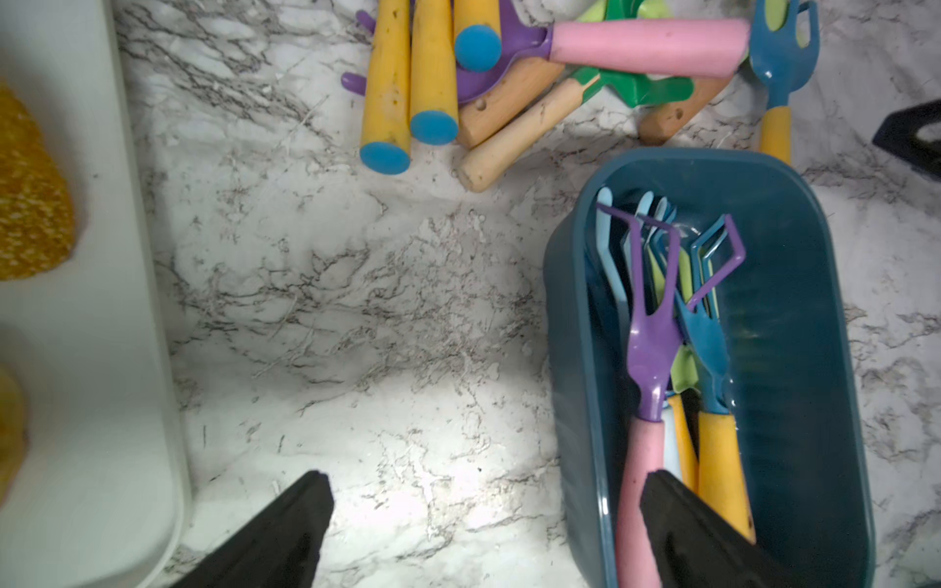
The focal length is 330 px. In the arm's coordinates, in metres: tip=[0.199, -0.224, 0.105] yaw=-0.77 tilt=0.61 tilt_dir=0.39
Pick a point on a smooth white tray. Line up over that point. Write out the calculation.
Smooth white tray: at (93, 511)
Going straight down, the gripper lands at: (434, 407)
Offset right in the picture ≈ -0.154 m
Offset up in the picture ≈ -0.034 m
Picture right, in the arm's axes = (cos(yaw), sin(yaw)) = (cos(-0.77), sin(-0.77)) = (0.718, -0.696)
Picture up, in the arm's axes = (-sin(yaw), cos(yaw)) = (0.696, 0.718)
Move = offset right × picture right + offset up × picture up = -0.154 × (0.718, -0.696) + (-0.034) × (0.696, 0.718) = (-0.134, 0.083) m
Goal = tip + move = (0.199, -0.224) + (-0.134, 0.083) = (0.065, -0.141) m
Length of the move = √((-0.134)² + 0.083²) = 0.158 m
Already lined up (within 0.02 m)? 0.158 ≥ 0.02, so no
